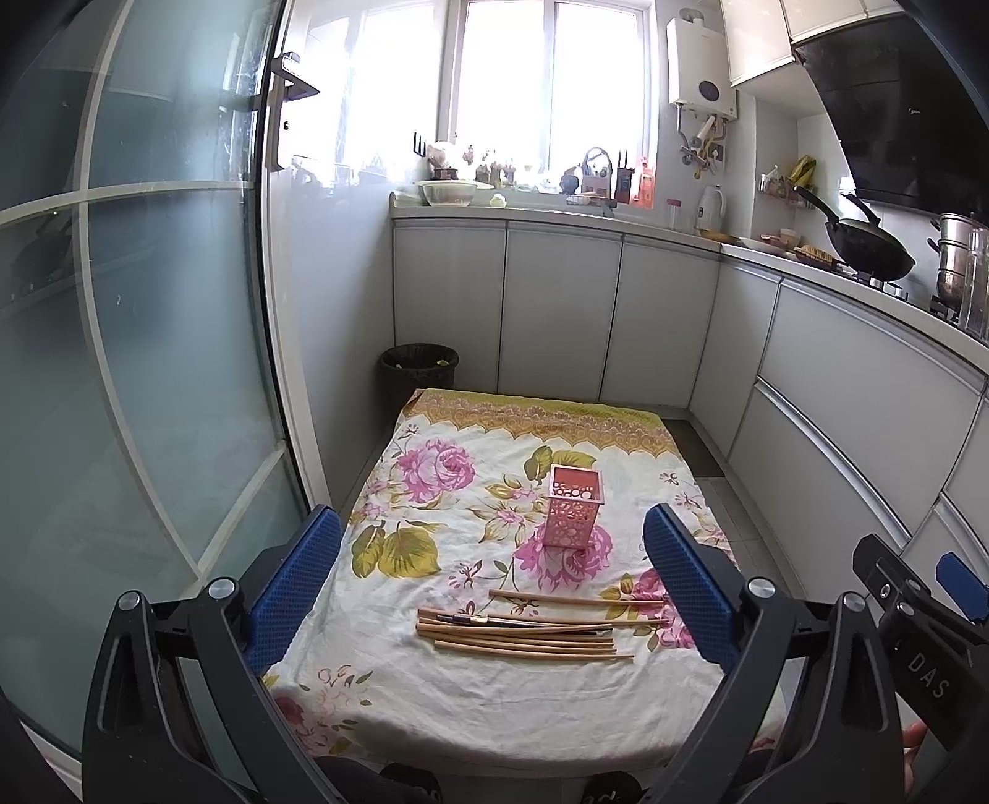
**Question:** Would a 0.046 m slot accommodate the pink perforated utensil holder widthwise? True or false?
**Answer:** False

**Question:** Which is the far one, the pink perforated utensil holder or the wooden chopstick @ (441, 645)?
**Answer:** pink perforated utensil holder

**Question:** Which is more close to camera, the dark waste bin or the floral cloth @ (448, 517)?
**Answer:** floral cloth

